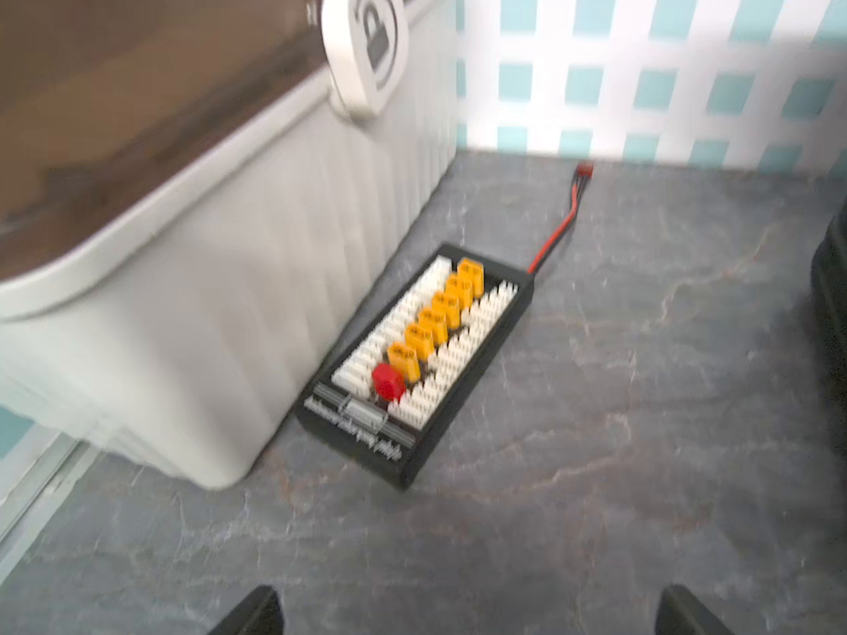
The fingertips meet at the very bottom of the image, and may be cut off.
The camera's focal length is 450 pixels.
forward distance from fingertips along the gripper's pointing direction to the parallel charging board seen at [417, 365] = 5.8 inches
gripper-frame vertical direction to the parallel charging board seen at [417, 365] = Down
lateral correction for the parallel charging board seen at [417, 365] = Left
